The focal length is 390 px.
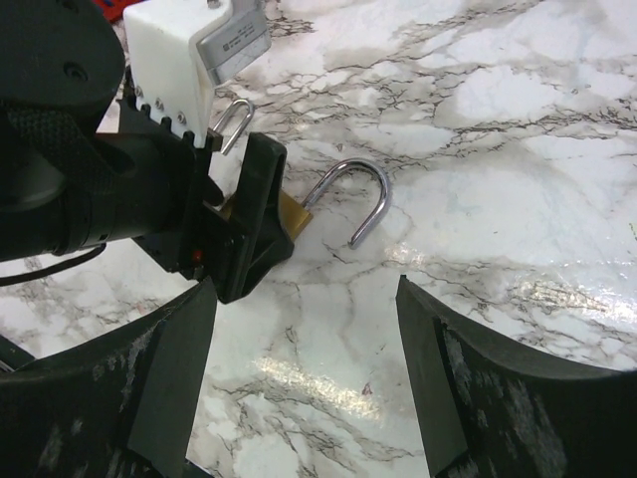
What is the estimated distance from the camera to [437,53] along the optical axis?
0.977 ft

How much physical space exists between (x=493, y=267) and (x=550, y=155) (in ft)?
0.271

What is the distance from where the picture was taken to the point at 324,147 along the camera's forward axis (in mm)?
317

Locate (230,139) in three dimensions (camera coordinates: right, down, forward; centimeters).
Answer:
(-8.2, -9.1, 35.2)

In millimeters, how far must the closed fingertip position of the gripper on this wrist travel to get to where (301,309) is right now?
153

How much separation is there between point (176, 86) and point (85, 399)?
159 millimetres

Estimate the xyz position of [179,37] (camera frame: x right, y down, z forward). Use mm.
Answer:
(-61, -88, 168)

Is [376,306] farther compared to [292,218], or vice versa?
[292,218]

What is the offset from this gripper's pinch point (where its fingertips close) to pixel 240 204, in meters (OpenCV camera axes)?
(-0.039, -0.040, 0.067)

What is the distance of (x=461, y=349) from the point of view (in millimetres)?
84

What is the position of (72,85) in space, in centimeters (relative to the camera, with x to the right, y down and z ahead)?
(-6.9, -4.3, 10.7)

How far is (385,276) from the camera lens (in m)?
0.279

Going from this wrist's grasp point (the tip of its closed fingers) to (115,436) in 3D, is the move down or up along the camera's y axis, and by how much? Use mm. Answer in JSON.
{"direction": "down", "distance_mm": 20}

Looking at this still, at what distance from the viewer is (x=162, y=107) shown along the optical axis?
20.1cm

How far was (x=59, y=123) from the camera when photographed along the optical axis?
0.107 m

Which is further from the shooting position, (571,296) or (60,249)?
(571,296)

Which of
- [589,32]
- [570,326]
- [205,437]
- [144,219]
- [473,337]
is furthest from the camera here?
[205,437]

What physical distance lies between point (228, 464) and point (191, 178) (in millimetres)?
223

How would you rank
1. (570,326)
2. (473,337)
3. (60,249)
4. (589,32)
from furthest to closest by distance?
(589,32), (570,326), (60,249), (473,337)

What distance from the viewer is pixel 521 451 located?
63mm

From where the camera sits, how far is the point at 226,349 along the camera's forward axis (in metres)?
0.315

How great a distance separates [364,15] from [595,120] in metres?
0.197

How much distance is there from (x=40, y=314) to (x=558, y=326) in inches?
18.58

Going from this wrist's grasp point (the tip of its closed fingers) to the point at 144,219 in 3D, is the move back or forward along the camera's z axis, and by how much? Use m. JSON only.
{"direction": "forward", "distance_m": 0.052}

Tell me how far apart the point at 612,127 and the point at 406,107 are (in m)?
0.134

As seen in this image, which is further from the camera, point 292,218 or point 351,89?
point 351,89

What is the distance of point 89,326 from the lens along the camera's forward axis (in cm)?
37.6
